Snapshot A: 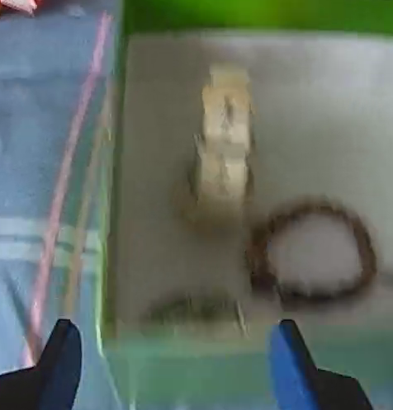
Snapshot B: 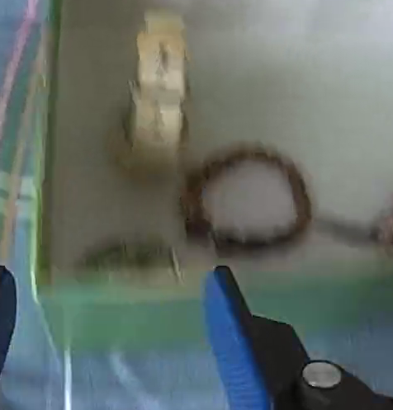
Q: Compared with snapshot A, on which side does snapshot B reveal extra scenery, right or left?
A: right
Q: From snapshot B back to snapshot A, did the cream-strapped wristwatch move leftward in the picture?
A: no
